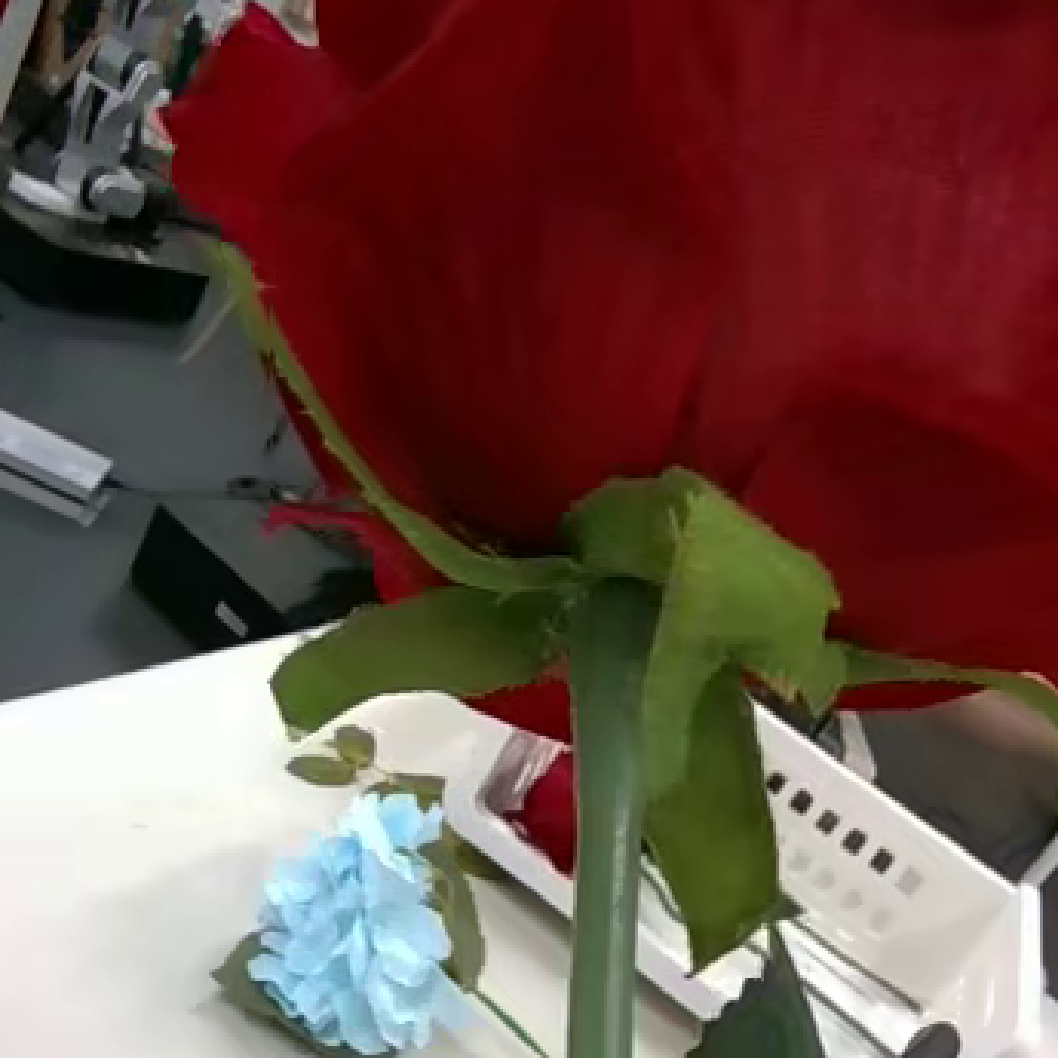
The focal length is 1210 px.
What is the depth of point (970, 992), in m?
0.832
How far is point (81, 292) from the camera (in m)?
3.450
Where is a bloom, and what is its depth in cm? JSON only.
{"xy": [354, 939], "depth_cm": 52.9}
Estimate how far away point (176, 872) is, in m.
0.599
